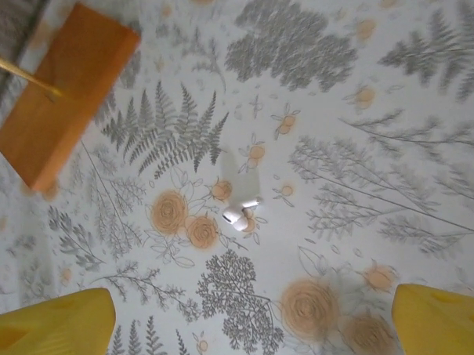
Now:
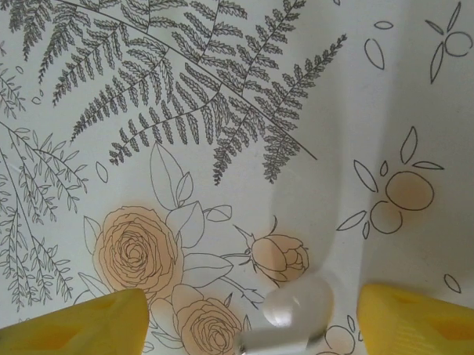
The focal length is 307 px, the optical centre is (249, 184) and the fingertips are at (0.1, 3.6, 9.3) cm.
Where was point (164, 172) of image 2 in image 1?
[176, 175]
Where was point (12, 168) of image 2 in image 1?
[112, 196]
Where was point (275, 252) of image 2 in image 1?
[219, 189]
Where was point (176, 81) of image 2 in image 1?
[177, 142]
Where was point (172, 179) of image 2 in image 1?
[179, 176]
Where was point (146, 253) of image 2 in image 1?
[172, 209]
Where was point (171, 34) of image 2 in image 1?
[173, 127]
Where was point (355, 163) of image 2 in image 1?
[239, 149]
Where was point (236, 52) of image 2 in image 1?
[196, 127]
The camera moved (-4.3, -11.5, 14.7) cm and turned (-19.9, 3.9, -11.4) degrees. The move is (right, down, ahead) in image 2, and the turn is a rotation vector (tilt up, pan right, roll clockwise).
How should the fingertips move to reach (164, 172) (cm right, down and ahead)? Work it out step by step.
Match in image 1: (176, 175)
Lens distortion: small
Corrected for the turn = (176, 175) rotated by (19.9, -3.9, 11.4) degrees = (161, 43)
Disparity in y = 43 − 172 = -129 px
Pixels from centre = 43 − 184 = -141 px
Depth = (focal length × move down − pixels from centre × move ahead) / disparity = (307 × (-11.5) − (-141) × 14.7) / (-129) = (-3530.5 − (-2072.7)) / (-129) = -1457.8 / (-129) = 11.3 cm
Right of the camera = (x − centre x) × depth / focal length = (164 − 249) × 11.3 / 307 = -3.1 cm
Down from the camera = (y − centre y) × depth / focal length = (172 − 184) × 11.3 / 307 = -0.4 cm
From the fingertips = (right, down, depth) − fingertips = (-3.1, -0.4, 11.3) − (0.1, 3.6, 9.3) = (-3.2, -4.0, 2.0) cm
Would the fingertips close on that exact spot? no
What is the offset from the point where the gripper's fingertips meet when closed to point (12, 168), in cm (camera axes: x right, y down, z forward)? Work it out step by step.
Match in image 1: (112, 196)
Lens distortion: small
Corrected for the turn = (112, 196) rotated by (19.9, -3.9, 11.4) degrees = (88, 52)
Disparity in y = 52 − 168 = -116 px
Pixels from centre = 52 − 184 = -132 px
Depth = (focal length × move down − pixels from centre × move ahead) / disparity = (307 × (-11.5) − (-132) × 14.7) / (-116) = (-3530.5 − (-1940.4)) / (-116) = -1590.1 / (-116) = 13.7 cm
Right of the camera ≈ -10.7 cm
Down from the camera ≈ -0.8 cm
From the fingertips = (right, down, depth) − fingertips = (-10.7, -0.8, 13.7) − (0.1, 3.6, 9.3) = (-10.8, -4.4, 4.4) cm
Would the fingertips close on that exact spot? no
